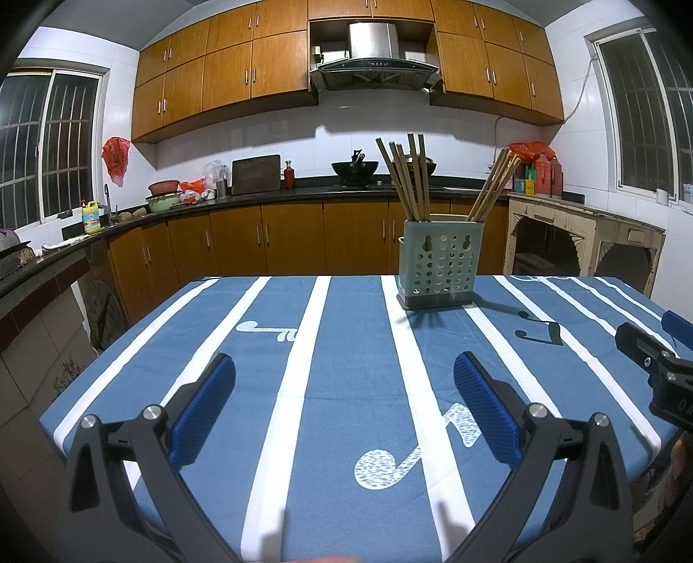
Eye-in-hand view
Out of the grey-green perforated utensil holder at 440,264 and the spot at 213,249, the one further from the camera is the spot at 213,249.
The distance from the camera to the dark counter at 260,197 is 5.0 ft.
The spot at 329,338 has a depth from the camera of 1.2 ft.
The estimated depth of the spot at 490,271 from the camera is 5.3 ft.
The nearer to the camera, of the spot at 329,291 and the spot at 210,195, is the spot at 329,291.
